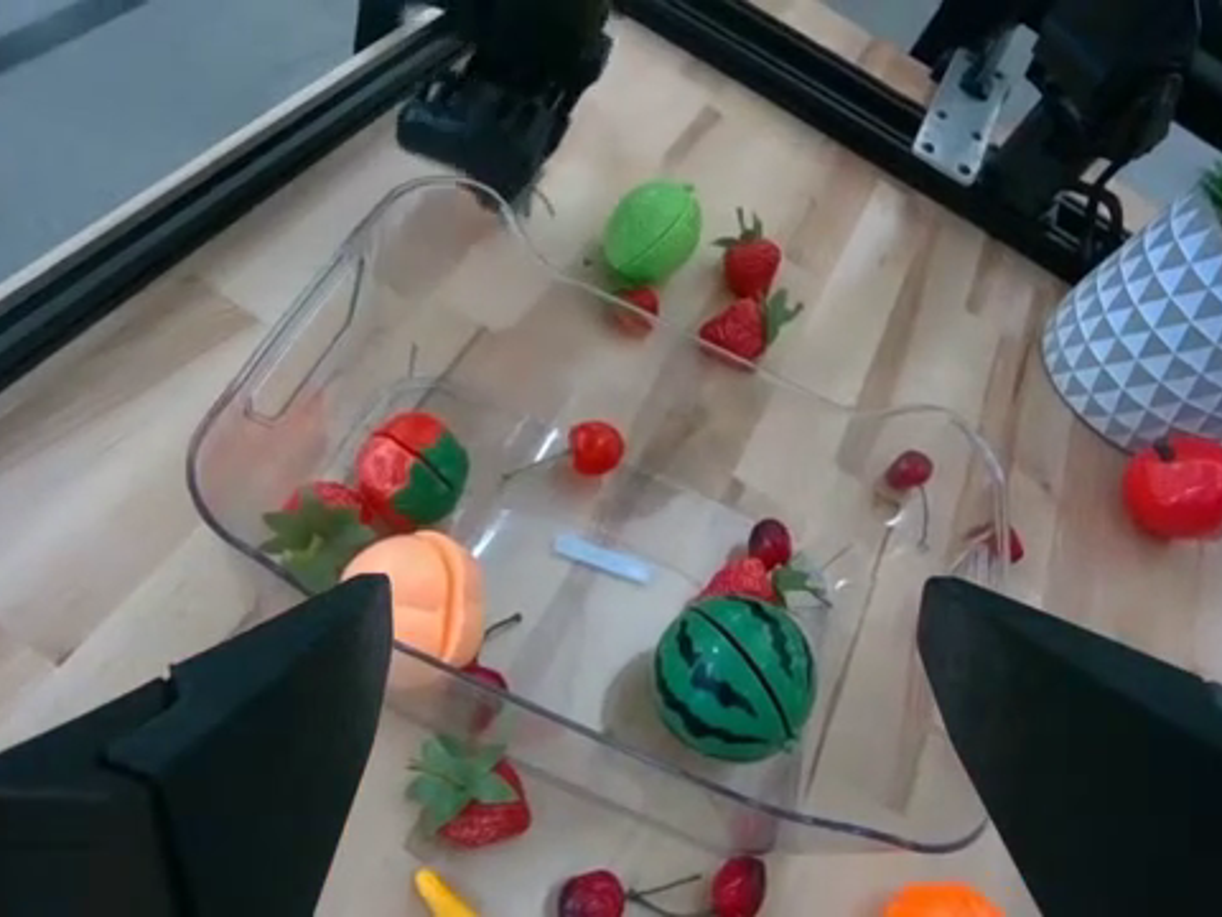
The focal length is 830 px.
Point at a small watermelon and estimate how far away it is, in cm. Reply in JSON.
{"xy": [731, 676], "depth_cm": 28.8}
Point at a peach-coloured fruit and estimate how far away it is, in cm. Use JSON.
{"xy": [418, 587], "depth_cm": 28.3}
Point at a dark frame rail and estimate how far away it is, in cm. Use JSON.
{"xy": [70, 278], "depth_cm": 34.5}
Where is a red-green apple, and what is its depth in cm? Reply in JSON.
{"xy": [411, 469], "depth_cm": 31.0}
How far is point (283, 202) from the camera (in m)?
0.417
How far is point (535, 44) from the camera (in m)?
0.343
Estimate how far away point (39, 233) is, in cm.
135.3
